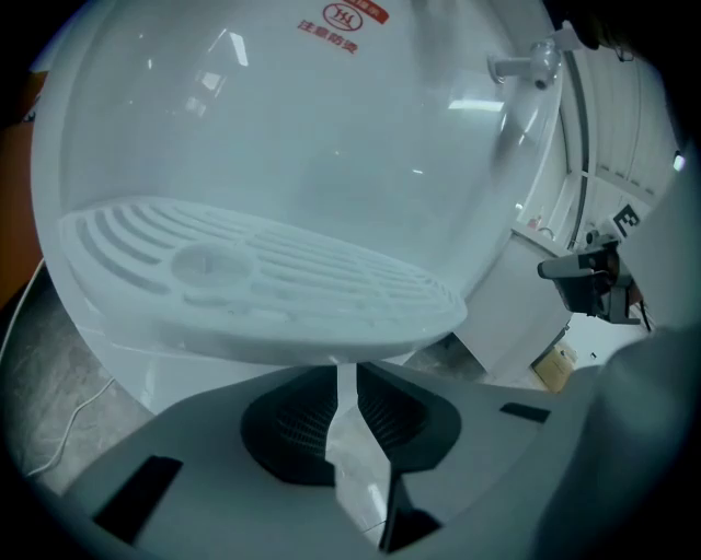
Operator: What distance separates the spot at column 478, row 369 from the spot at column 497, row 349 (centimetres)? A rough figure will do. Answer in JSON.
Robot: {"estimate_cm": 38}
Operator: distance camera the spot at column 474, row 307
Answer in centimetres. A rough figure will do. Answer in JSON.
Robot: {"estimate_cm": 67}
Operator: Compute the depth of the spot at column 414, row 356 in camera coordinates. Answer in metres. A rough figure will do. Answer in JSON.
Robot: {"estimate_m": 0.73}
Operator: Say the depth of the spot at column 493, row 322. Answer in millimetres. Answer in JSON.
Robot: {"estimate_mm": 603}
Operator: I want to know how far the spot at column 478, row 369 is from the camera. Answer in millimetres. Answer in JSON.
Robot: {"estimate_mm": 819}
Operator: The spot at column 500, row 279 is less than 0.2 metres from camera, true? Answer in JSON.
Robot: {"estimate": false}
